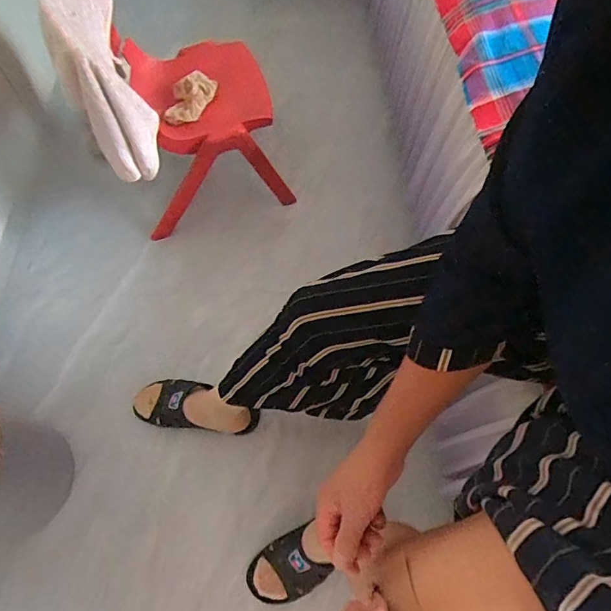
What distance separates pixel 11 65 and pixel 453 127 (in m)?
0.881

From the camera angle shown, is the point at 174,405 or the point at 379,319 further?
the point at 174,405

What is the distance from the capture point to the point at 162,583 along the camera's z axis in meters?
0.815

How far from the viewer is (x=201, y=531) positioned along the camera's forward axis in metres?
0.846

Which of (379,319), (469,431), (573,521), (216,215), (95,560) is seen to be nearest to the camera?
(573,521)

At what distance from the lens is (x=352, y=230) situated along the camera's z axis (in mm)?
1164

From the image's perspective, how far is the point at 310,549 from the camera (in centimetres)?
75.0

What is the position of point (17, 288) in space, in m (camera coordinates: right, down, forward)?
(-0.642, -0.039, 0.976)

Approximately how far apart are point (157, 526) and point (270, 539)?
21.6 centimetres

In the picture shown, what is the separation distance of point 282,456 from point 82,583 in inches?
16.41

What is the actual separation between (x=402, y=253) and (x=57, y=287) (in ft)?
2.767

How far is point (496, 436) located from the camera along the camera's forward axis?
1.924ft

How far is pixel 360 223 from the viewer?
117.0 cm

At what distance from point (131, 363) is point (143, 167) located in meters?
0.404

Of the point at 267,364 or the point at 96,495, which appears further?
the point at 96,495

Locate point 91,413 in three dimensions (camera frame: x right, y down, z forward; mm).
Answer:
(-429, 216, 885)

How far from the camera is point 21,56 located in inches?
36.12

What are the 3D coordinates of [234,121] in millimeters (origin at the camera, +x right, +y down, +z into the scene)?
(-168, -433, 1029)

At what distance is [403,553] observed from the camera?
0.429 m

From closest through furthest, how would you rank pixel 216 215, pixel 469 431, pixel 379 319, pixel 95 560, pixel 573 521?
pixel 573 521
pixel 379 319
pixel 469 431
pixel 95 560
pixel 216 215

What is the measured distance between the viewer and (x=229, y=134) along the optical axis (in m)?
0.920

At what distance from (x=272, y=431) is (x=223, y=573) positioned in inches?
10.28

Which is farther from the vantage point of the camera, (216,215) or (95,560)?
(216,215)
